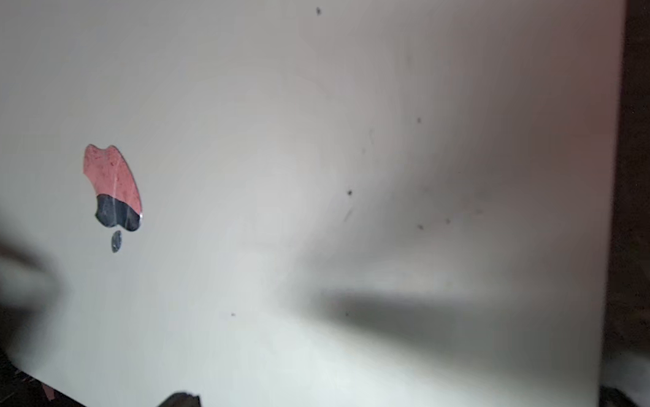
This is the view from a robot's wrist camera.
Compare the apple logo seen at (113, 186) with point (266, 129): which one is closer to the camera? point (266, 129)
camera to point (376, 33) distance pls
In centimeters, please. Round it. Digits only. 8
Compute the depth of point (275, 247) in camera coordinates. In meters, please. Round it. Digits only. 0.12
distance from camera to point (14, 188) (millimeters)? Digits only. 206
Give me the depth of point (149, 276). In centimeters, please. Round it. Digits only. 16
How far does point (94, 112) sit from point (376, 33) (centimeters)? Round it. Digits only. 11
